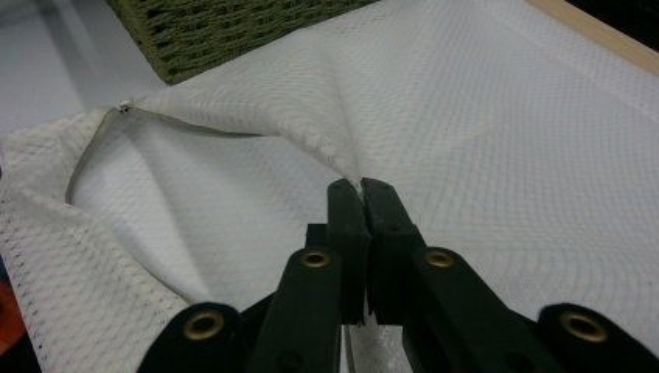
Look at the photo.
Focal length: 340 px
(1) Tell me the distance between pixel <252, 153> and pixel <499, 232>.
[A] 13.3 in [B] 6.7 in [C] 9.4 in
Solution: [B] 6.7 in
(2) How far is pixel <655, 213> to pixel <397, 139>?
[A] 3.4 in [B] 14.3 in [C] 7.0 in [D] 1.7 in
Solution: [C] 7.0 in
(3) Distance from pixel <364, 106> to pixel <241, 342>?
[A] 2.0 in [B] 0.9 in [C] 4.2 in [D] 9.0 in
Solution: [D] 9.0 in
(4) Give the depth of pixel <627, 261> relative to the camera.
[A] 8.1 in [B] 27.6 in [C] 14.9 in [D] 4.4 in
Solution: [A] 8.1 in
(5) Which is nearer to us in this shot, pixel <499, 232> or pixel <241, 342>?
[A] pixel <499, 232> [B] pixel <241, 342>
Solution: [B] pixel <241, 342>
(6) Give me the depth of pixel <655, 213>.
[A] 13.6 in [B] 8.9 in
Solution: [B] 8.9 in
